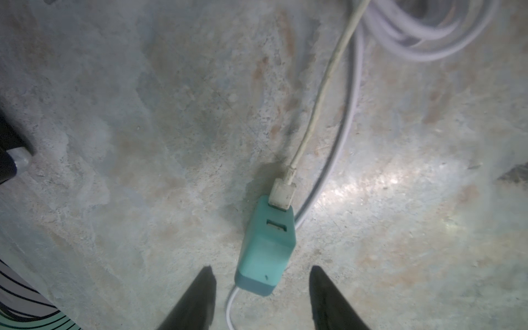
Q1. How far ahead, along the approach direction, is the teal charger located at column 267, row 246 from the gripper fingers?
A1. 15 mm

